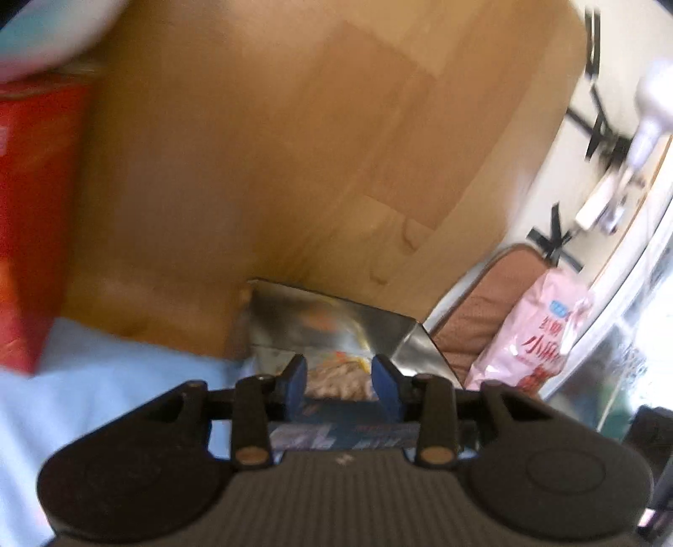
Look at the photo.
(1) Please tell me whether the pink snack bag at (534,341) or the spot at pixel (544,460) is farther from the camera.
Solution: As for the pink snack bag at (534,341) and the spot at pixel (544,460), the farther away is the pink snack bag at (534,341).
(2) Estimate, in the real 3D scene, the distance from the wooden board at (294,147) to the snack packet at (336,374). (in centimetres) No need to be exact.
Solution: The Euclidean distance from the wooden board at (294,147) to the snack packet at (336,374) measures 17 centimetres.
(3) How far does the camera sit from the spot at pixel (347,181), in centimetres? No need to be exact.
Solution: From the viewpoint of this photo, the spot at pixel (347,181) is 24 centimetres away.
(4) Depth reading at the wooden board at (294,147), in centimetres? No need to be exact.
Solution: The distance from the camera to the wooden board at (294,147) is 22 centimetres.
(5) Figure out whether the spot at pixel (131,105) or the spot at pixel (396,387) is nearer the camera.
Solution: In the comparison between the spot at pixel (396,387) and the spot at pixel (131,105), the closer to the camera is the spot at pixel (396,387).
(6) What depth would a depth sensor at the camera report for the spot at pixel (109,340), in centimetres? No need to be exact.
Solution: Looking through the camera, the spot at pixel (109,340) is about 21 centimetres away.
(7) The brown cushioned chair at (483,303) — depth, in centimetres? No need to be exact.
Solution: The camera depth at the brown cushioned chair at (483,303) is 39 centimetres.
